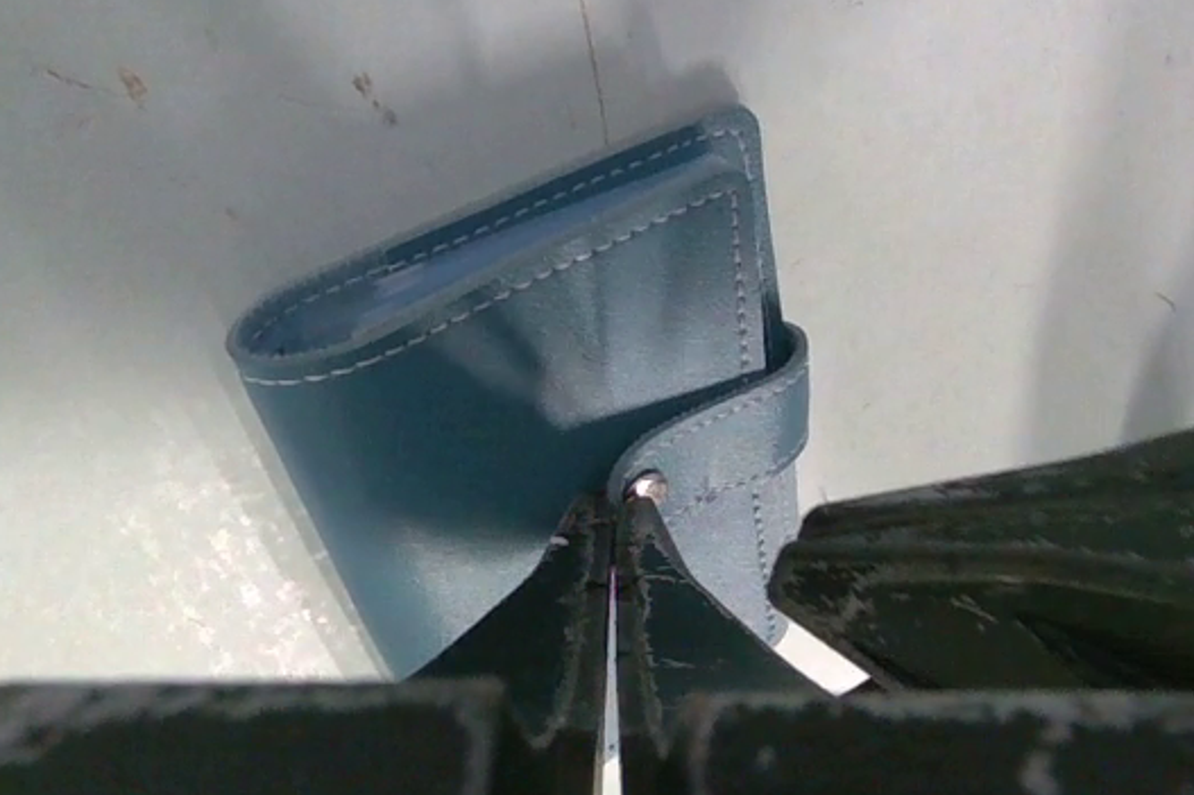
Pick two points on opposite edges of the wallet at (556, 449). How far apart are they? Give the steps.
Actual size: about 8.0 cm
Endpoints: (322, 542), (804, 352)
Size in pixels = sqrt((804 - 322)^2 + (542 - 352)^2) = 518 px
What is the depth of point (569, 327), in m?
0.131
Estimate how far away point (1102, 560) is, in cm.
9.8
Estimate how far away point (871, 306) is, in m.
0.183
